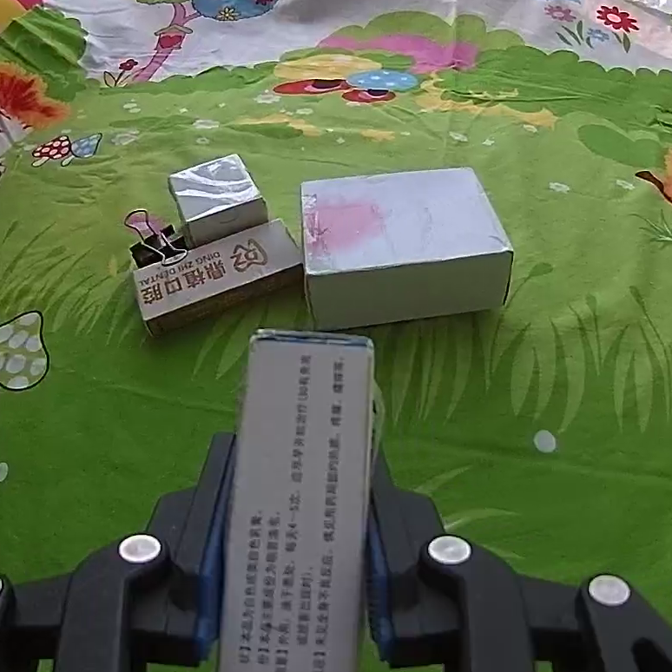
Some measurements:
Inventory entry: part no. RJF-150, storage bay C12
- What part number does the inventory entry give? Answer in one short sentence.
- The part number is RJF-150.
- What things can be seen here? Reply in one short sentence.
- There are four boxes, a binder clip, a patterned cloth and a black gripper.
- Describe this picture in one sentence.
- A black gripper holds a narrow printed box above a bright green patterned cloth, with a few more boxes and a binder clip lying beyond it.
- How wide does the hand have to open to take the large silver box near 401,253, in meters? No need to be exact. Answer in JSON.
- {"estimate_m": 0.09}
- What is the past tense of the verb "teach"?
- Taught
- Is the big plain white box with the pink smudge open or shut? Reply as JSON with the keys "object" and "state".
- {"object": "white box with pink smudge", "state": "shut"}
